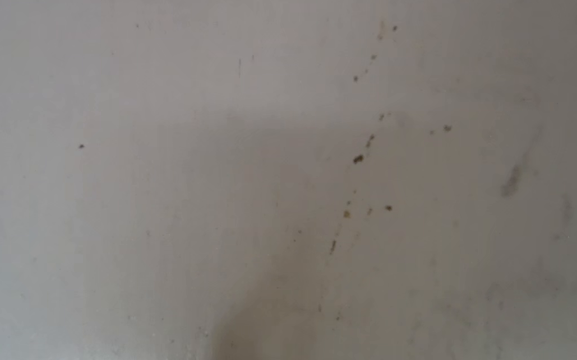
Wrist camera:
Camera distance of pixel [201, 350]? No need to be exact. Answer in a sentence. Pixel [201, 350] sits 11 cm from the camera.
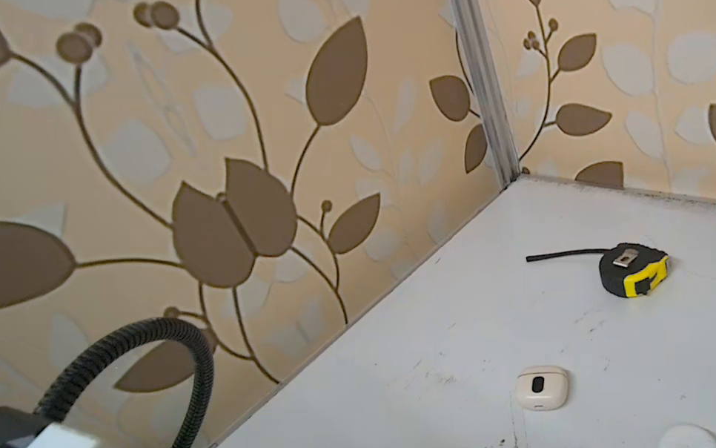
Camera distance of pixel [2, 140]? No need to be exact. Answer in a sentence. Pixel [2, 140] sits 56 cm from the camera.
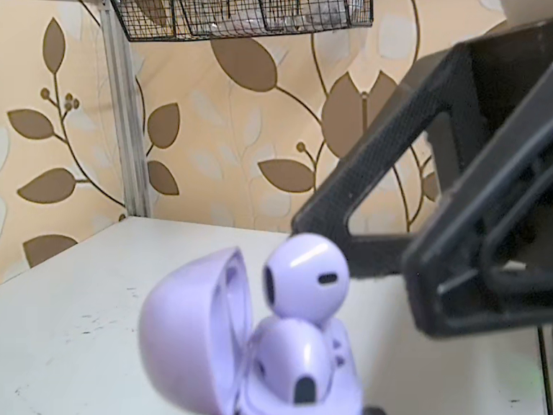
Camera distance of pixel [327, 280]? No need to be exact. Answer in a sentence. Pixel [327, 280] sits 10 cm from the camera.
